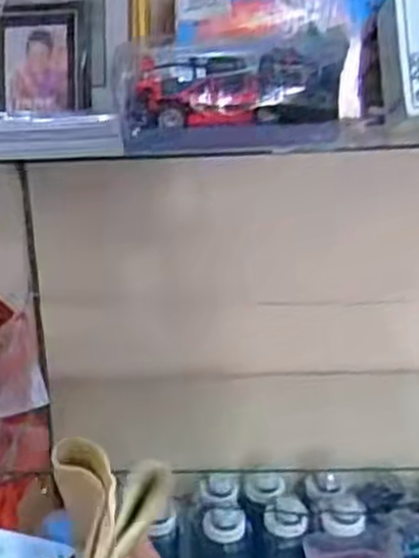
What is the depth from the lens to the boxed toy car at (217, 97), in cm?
88.4
